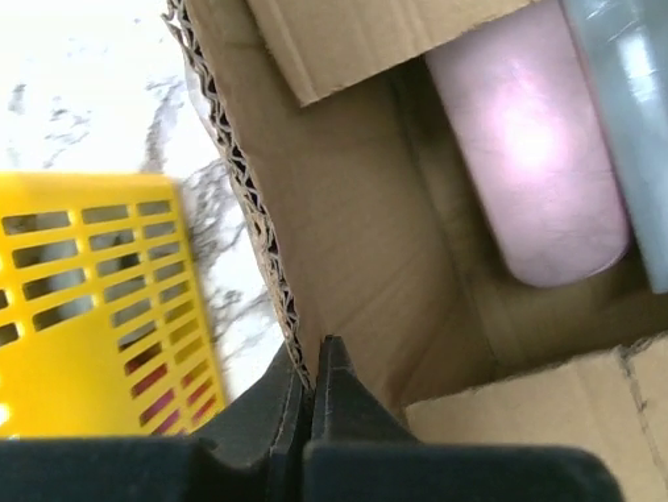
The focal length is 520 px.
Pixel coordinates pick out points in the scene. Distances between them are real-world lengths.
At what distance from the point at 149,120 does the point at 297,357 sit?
0.317 meters

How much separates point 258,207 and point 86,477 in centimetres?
8.3

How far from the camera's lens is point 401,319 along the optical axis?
0.658ft

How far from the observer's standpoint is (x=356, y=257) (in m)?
0.176

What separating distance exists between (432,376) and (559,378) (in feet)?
0.213

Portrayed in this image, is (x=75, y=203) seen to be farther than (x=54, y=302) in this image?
Yes

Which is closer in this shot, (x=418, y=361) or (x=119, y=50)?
(x=418, y=361)

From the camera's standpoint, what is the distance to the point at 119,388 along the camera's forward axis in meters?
0.285

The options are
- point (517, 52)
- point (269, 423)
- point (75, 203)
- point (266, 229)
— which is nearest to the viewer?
point (269, 423)

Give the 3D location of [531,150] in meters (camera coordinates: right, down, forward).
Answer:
(0.087, -0.044, 0.227)

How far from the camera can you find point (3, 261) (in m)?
0.227

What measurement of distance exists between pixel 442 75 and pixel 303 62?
0.095m

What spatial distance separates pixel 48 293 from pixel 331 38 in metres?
0.189

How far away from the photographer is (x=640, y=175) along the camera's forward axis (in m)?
0.218

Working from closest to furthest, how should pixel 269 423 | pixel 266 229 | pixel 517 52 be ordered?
pixel 269 423 → pixel 266 229 → pixel 517 52

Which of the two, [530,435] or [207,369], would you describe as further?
[207,369]

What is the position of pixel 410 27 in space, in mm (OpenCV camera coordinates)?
(21, -62, 146)

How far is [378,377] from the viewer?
0.548 feet

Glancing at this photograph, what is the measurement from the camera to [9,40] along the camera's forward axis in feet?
1.309

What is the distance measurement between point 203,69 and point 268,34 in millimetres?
48

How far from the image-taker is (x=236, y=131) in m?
0.114

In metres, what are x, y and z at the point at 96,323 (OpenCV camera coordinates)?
(-0.127, 0.039, 0.275)

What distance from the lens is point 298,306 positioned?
4.61 inches
